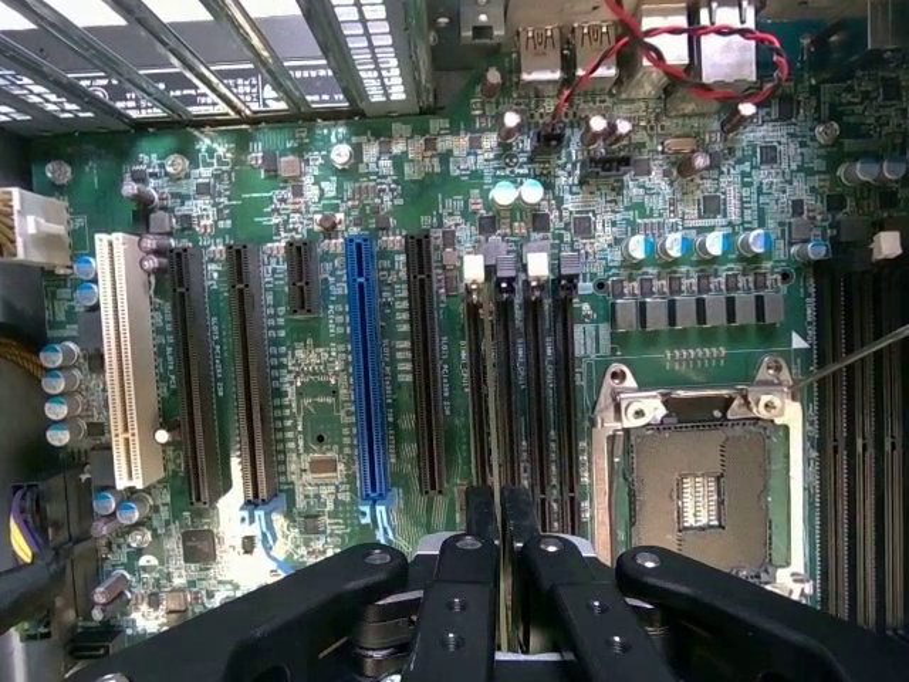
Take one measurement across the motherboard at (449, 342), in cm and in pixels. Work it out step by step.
Real size: about 26.8 cm
Endpoints: (77, 362), (816, 323)
Apparent size = sqrt((816 - 77)^2 + (362 - 323)^2) = 740 px
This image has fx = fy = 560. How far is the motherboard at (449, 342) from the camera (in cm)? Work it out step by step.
Depth = focal length * real size / apparent size = 560 * 26.8 / 740 = 20.3 cm
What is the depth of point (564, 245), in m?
0.199
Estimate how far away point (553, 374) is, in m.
0.199
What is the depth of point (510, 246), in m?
0.199
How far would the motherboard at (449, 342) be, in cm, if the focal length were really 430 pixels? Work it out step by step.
Depth = focal length * real size / apparent size = 430 * 26.8 / 740 = 15.6 cm
